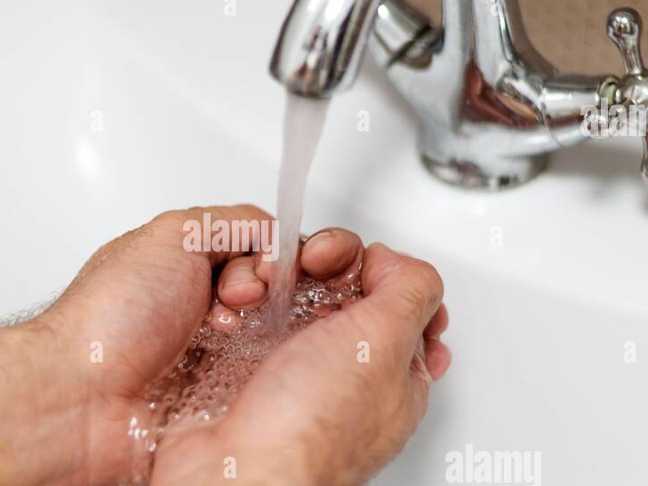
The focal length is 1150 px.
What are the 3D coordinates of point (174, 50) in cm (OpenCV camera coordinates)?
(-9, -12, 73)

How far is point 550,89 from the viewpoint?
595 millimetres

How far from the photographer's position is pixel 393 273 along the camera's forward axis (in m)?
0.58

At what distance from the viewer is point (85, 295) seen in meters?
0.59

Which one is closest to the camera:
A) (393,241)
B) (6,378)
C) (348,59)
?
(348,59)

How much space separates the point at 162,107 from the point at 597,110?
273 millimetres

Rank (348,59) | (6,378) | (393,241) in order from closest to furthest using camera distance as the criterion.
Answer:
(348,59), (6,378), (393,241)

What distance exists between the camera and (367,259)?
0.60 m

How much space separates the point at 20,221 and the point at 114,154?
0.25ft

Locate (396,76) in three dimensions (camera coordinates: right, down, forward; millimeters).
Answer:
(39, -90, 633)

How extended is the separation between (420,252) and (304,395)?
0.17 m

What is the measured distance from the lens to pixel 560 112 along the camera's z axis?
598 mm

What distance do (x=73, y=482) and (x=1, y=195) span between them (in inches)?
8.7

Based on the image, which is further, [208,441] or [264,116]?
[264,116]

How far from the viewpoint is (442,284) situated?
1.92 feet

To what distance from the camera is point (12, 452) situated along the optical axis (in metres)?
0.55

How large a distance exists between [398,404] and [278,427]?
0.24ft

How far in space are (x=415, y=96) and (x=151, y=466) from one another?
24cm

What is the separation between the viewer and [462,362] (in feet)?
2.13

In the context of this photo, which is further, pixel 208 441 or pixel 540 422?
pixel 540 422

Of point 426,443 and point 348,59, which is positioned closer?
point 348,59

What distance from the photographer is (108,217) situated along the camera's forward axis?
726 millimetres

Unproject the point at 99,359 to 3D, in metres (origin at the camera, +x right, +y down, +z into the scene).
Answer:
(-0.11, 0.06, 0.57)
